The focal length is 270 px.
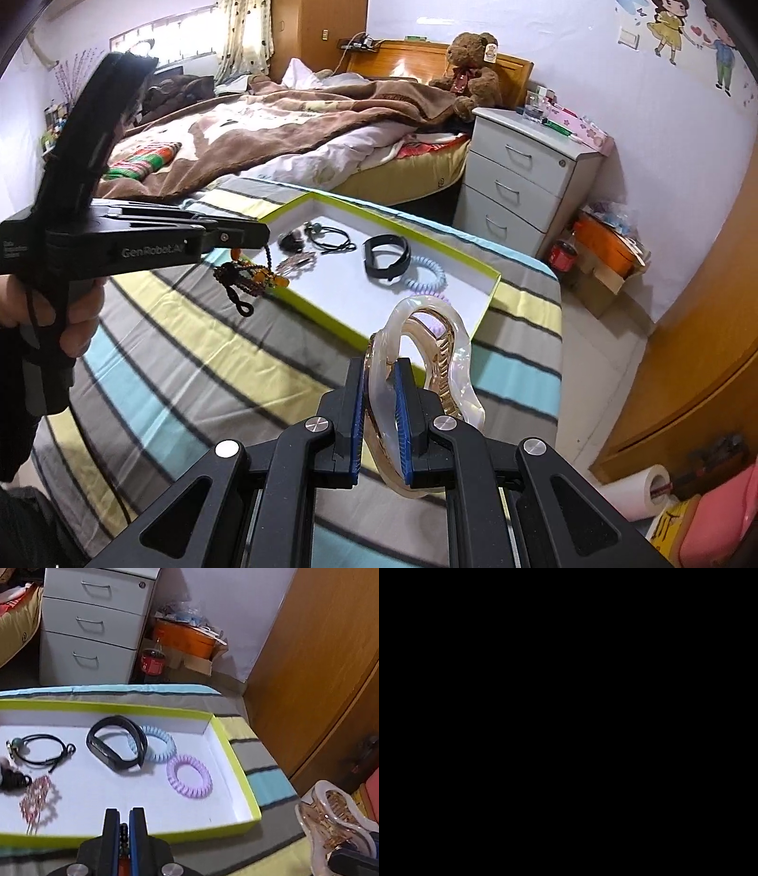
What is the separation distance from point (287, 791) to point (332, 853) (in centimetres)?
21.1

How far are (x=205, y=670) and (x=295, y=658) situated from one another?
406 mm

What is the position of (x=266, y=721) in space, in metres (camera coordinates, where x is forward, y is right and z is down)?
(1.185, 0.346, -0.009)

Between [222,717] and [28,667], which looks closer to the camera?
[222,717]

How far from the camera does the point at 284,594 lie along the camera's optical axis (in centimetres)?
127.9

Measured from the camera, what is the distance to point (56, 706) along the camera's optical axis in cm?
26.7

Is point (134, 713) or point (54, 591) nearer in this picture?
point (134, 713)

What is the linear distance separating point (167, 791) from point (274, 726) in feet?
2.994

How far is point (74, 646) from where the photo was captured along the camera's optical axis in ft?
3.144

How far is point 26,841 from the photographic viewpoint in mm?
161

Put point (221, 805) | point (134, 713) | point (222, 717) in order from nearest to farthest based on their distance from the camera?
point (221, 805) → point (134, 713) → point (222, 717)

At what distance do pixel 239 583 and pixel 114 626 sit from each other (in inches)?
28.52

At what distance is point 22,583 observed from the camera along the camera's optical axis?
818mm

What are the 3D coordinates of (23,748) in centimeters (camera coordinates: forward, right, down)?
(23.9, -16.6, 2.6)

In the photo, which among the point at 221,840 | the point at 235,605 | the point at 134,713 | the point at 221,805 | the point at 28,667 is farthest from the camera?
the point at 235,605

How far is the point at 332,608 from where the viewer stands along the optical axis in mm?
807

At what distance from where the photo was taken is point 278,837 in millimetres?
282

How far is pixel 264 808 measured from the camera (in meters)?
0.308

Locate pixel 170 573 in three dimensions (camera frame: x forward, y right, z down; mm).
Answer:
(1212, -53, -733)

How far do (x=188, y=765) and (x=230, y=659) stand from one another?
128.7 cm

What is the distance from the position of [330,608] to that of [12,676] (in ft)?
4.320

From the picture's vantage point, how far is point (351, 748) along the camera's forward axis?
77.6 centimetres

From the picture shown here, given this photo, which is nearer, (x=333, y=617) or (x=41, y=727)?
(x=41, y=727)
